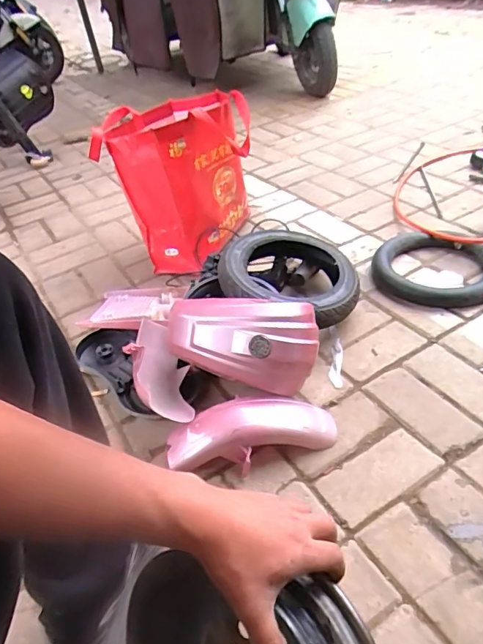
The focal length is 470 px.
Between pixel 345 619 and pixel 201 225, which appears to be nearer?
pixel 345 619

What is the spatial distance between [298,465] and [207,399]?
0.230 metres

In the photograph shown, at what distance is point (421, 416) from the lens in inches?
30.43

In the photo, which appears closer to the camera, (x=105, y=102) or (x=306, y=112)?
(x=306, y=112)

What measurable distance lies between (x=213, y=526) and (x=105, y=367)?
68.7cm

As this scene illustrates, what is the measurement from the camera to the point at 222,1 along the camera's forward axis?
6.922ft

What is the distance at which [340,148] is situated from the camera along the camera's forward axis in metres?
1.729

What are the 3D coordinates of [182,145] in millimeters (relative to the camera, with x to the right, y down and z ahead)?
(-126, -375, 1023)

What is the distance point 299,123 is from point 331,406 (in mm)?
1559

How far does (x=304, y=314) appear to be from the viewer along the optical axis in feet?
2.520

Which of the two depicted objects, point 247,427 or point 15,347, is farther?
point 247,427

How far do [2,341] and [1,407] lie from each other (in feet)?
0.253

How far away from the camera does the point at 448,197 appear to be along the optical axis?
4.470 ft

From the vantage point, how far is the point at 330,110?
2.036 m

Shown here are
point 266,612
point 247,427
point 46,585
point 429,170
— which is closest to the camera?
point 266,612

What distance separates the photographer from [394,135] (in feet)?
5.722

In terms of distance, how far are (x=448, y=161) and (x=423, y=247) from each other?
0.565 m

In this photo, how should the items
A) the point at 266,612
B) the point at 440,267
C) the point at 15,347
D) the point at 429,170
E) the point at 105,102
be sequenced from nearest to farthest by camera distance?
the point at 266,612
the point at 15,347
the point at 440,267
the point at 429,170
the point at 105,102

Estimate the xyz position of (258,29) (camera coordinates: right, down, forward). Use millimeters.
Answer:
(80, -1353, 2235)

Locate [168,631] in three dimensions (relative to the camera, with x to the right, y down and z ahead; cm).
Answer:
(-7.5, 32.0, 47.6)

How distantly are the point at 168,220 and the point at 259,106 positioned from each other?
134.8cm

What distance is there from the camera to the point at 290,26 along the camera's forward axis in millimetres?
2125

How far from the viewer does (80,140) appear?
2.050 metres
